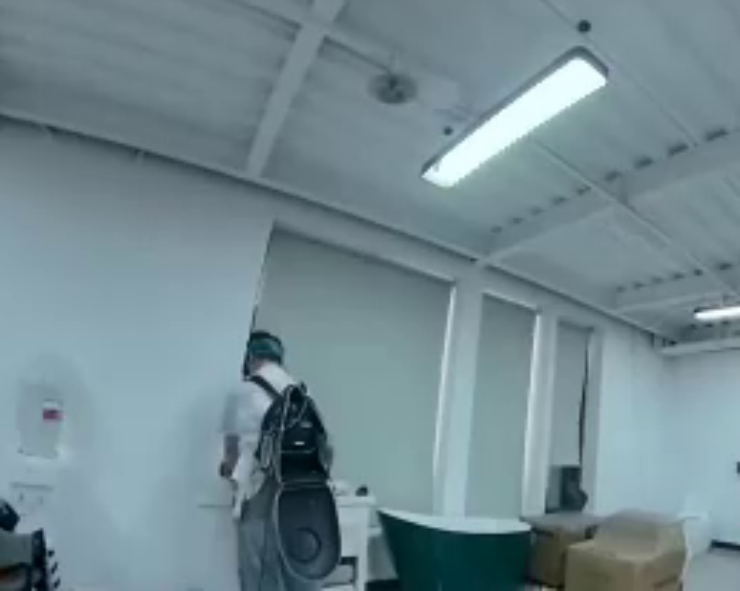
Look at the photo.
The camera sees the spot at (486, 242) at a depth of 3.78m.
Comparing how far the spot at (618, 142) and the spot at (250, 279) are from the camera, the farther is the spot at (250, 279).
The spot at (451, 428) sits 3.57m from the camera.
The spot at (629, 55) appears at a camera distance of 1.68m.
